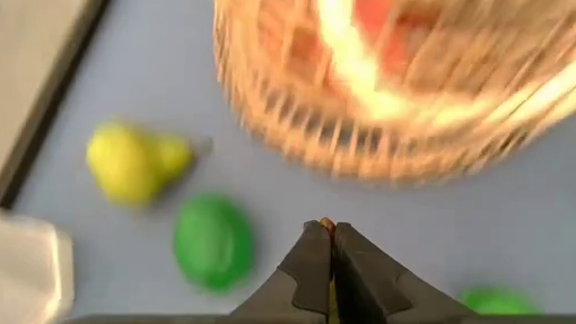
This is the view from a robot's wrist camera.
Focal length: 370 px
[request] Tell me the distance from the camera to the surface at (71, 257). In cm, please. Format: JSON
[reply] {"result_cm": 38.2}
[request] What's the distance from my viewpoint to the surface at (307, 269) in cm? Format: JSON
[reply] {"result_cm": 7.4}
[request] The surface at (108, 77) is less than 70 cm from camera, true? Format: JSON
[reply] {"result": true}
